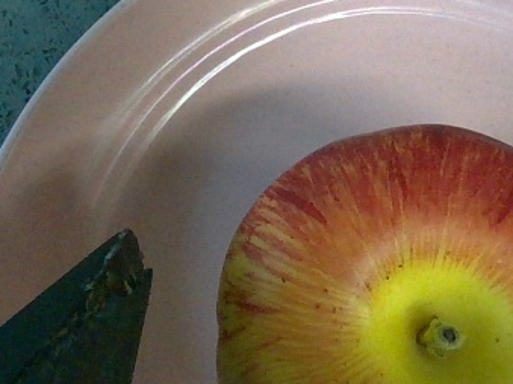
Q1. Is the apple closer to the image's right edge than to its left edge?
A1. Yes

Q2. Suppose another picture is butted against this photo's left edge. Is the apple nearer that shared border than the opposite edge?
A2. No

